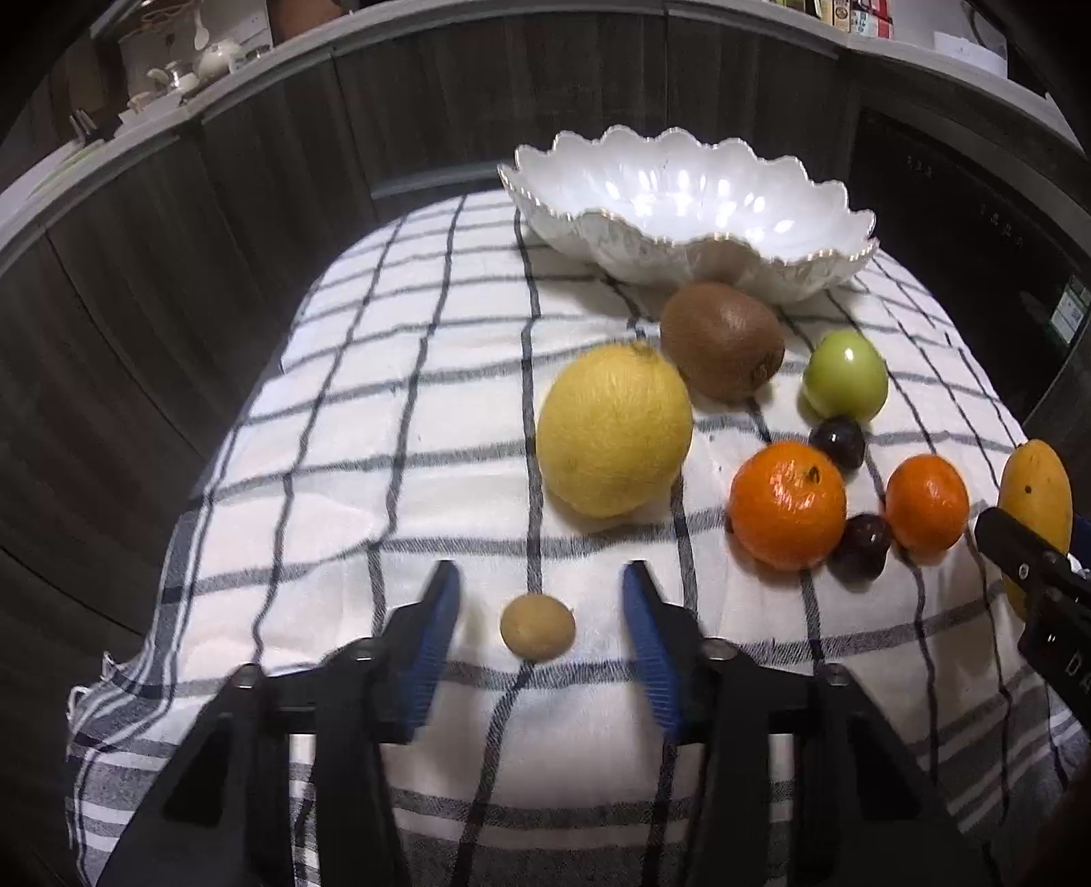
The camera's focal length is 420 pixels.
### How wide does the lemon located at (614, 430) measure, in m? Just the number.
0.052

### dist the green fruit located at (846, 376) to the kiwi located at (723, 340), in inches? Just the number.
2.5

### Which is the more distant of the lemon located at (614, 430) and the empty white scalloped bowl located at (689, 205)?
empty white scalloped bowl

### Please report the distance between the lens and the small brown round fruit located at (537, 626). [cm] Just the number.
12.0

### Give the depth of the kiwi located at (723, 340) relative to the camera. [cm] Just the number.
16.3

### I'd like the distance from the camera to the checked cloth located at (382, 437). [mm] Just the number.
194

